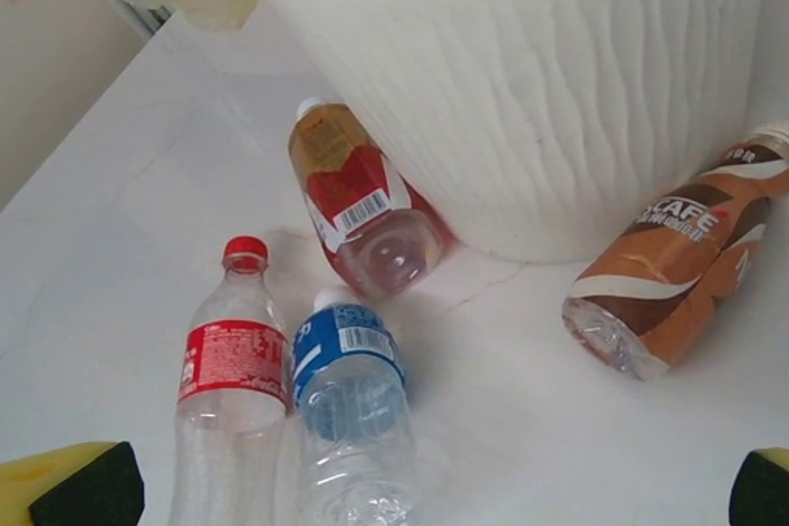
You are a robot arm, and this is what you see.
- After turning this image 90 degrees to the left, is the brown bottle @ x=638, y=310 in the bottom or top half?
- top
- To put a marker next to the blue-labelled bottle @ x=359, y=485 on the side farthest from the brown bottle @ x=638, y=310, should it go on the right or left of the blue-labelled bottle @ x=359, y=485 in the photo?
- left
